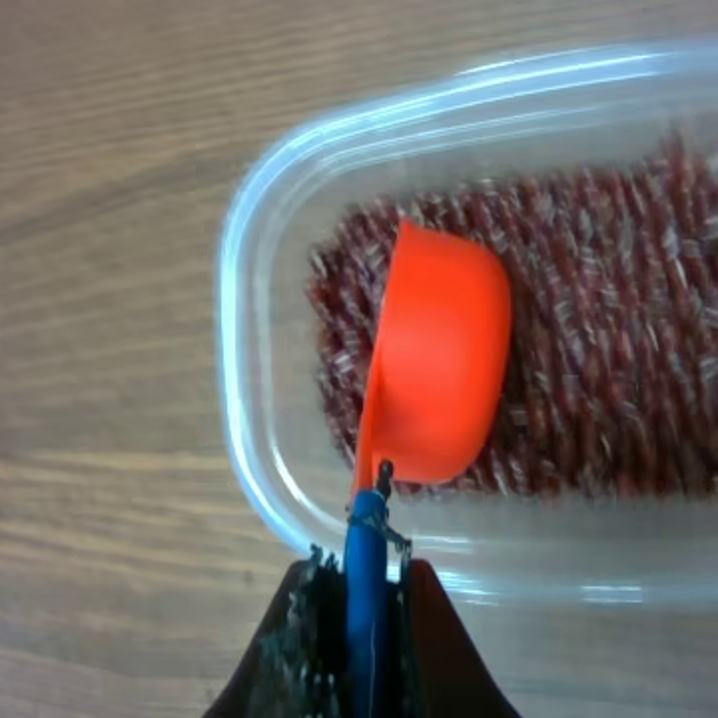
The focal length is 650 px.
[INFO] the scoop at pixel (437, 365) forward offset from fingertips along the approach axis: 59 mm
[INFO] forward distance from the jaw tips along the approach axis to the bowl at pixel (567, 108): 152 mm
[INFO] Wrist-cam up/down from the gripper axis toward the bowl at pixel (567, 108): up
